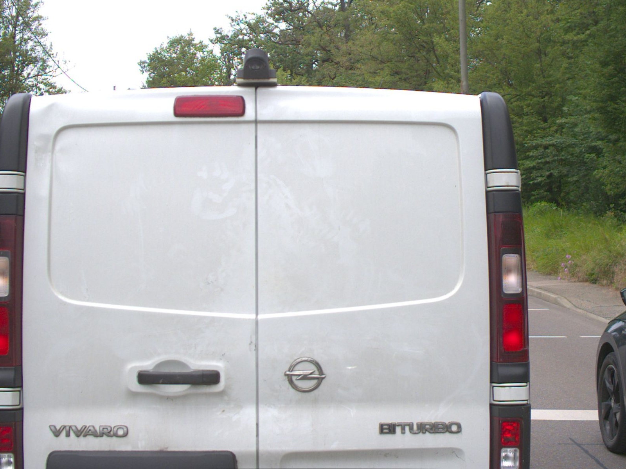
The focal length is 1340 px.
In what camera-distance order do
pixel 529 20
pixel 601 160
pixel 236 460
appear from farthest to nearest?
pixel 529 20 > pixel 601 160 > pixel 236 460

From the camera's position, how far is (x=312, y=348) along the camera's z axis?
4257 millimetres

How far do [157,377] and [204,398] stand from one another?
180mm

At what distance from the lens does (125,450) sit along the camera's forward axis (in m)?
4.29

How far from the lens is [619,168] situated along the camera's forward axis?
36630 mm

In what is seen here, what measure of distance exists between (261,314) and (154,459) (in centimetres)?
57

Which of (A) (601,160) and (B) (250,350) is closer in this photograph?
(B) (250,350)

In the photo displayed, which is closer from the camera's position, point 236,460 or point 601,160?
point 236,460

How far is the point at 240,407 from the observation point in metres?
4.28

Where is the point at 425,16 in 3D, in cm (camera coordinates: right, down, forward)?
(537, -1038, 6416)

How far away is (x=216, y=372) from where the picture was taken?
425 cm

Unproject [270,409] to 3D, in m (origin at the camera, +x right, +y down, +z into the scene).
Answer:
(-0.14, 0.55, 4.25)

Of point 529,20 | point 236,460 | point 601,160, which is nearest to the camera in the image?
point 236,460

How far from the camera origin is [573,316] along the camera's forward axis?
1894cm

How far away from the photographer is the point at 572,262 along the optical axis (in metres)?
26.4

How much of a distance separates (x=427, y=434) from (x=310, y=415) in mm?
379

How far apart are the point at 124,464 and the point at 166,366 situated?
34cm

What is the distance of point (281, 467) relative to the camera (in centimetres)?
426

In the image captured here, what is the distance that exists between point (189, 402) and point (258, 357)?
259mm

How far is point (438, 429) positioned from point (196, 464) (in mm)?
778

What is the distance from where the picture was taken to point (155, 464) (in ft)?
13.9

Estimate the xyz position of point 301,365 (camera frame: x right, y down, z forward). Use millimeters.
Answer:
(-36, 417, 4294)

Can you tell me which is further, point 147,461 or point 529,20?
point 529,20
